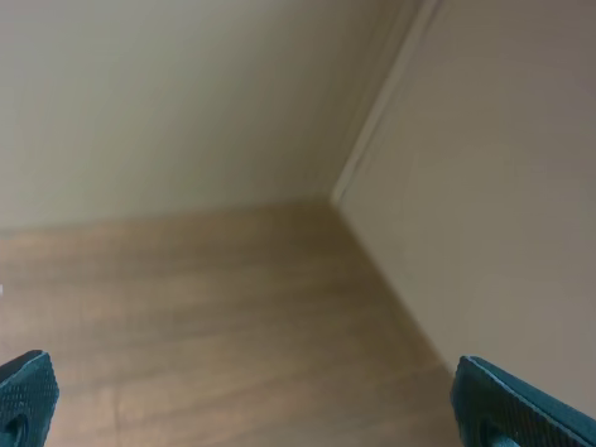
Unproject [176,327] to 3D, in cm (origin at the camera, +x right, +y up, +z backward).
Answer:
(-17.3, -14.8, -56.5)

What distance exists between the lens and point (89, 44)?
1.514 feet

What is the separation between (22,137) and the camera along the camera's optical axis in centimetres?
50.1

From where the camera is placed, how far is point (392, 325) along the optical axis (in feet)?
2.251

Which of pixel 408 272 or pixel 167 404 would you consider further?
pixel 408 272

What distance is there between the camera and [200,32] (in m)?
0.514

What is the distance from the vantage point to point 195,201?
72.9cm

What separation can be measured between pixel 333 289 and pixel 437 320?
0.559ft

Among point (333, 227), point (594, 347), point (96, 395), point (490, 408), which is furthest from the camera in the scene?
point (333, 227)

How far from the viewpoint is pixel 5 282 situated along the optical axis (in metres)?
0.532

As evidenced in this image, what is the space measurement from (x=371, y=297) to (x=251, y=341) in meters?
0.234

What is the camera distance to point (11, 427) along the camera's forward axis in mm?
75

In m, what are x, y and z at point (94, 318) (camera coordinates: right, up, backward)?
(-0.281, -0.132, -0.536)

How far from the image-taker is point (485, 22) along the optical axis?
57.0 cm

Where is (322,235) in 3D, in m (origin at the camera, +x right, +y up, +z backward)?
(0.044, -0.023, -0.786)

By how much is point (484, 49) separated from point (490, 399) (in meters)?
0.597

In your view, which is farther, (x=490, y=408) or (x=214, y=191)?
(x=214, y=191)

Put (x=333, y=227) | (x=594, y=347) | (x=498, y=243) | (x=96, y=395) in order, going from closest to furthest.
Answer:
(x=96, y=395), (x=594, y=347), (x=498, y=243), (x=333, y=227)

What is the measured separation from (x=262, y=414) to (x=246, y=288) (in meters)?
0.195

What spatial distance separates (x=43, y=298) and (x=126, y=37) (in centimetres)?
36.7

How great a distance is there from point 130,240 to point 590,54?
65.0cm

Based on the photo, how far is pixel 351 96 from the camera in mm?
716

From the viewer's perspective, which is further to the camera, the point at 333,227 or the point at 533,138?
the point at 333,227
